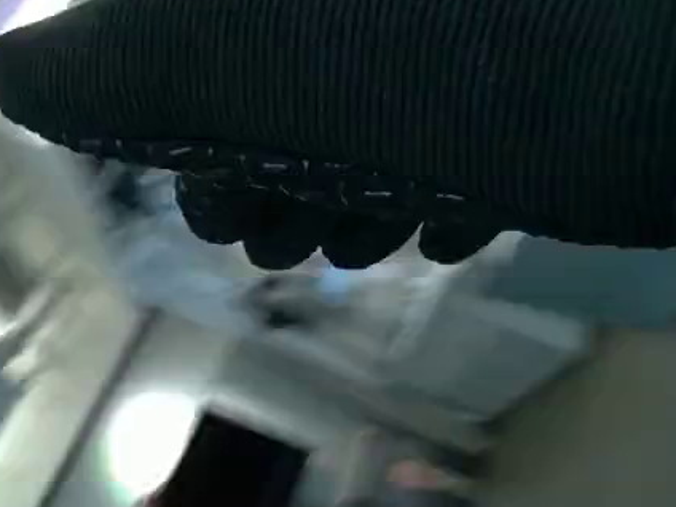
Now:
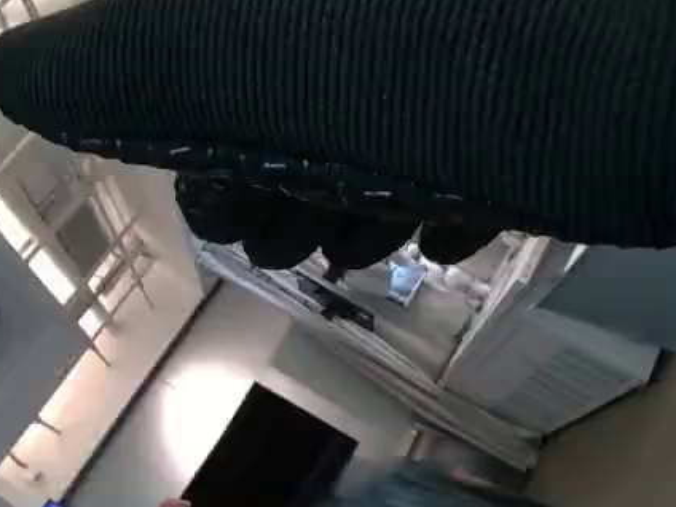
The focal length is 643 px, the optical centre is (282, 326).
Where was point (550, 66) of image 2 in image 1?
on the gripper
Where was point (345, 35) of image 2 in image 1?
moved
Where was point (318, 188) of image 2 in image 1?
on the gripper
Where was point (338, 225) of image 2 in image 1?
on the gripper
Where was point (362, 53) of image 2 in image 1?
moved
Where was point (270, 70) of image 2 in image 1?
moved
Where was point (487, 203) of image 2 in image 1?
on the gripper
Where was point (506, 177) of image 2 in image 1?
on the gripper
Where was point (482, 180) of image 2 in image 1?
on the gripper
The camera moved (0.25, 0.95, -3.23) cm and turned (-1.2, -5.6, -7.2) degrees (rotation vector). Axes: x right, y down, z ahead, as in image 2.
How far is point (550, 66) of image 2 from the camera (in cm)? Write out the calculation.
In image 1: it moves with the camera, so can't triangulate
Depth ≈ 7.8 cm
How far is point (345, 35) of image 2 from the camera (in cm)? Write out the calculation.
In image 1: it moved, so can't triangulate
Depth ≈ 8.5 cm
